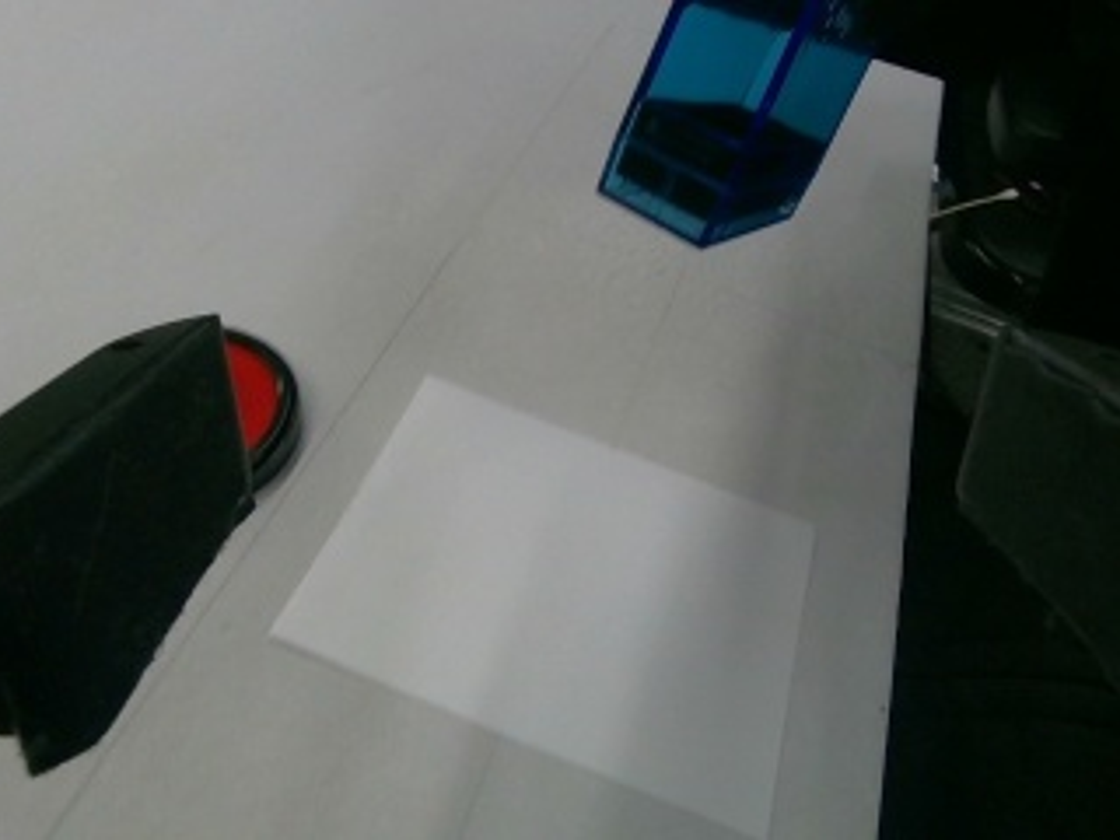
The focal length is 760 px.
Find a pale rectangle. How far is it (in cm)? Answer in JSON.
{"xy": [561, 589], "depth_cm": 24.0}
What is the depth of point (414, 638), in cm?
22.4
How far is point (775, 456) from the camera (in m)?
0.28
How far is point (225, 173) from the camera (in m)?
0.33
